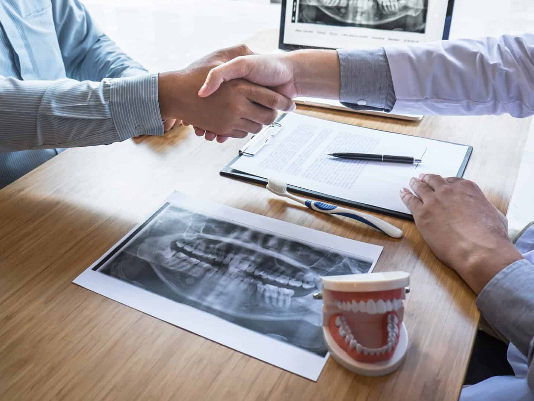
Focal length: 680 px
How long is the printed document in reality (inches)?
11.8 inches.
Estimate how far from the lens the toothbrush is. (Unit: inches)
31.9 inches.
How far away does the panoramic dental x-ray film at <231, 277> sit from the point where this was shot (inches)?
28.5 inches.
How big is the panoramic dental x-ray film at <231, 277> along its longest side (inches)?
11.1 inches.
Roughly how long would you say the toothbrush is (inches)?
6.7 inches.
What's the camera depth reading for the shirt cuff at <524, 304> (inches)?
26.8 inches.
